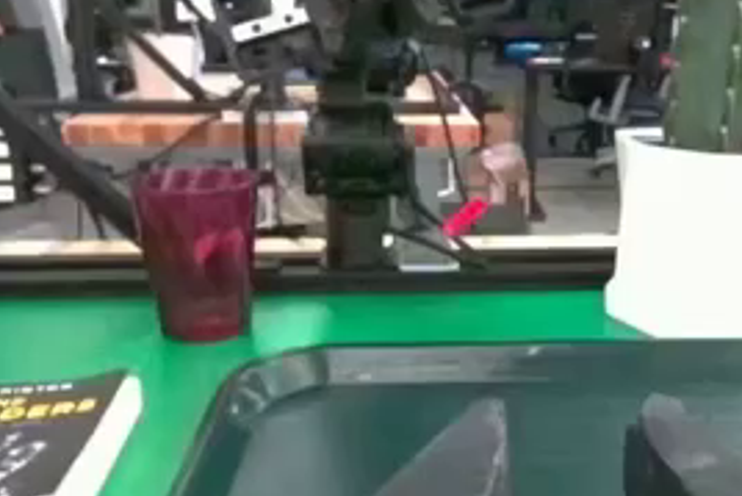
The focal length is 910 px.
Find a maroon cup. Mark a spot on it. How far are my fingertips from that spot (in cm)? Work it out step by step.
Where the fingertips would meet: at (587, 456), depth: about 10.9 cm
Maroon cup: at (192, 200), depth: about 62.6 cm
Ahead = object depth - fingertip depth = 62.6 - 10.9 = 51.7 cm
Right of the fingertips: about -22.4 cm
Down from the fingertips: about -8.9 cm
Distance = sqrt(ahead^2 + right^2 + down^2) = sqrt(51.7^2 + (-22.4)^2 + (-8.9)^2) = 57.0 cm
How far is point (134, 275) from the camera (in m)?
0.776
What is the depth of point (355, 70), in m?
0.673
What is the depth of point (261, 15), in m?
0.545
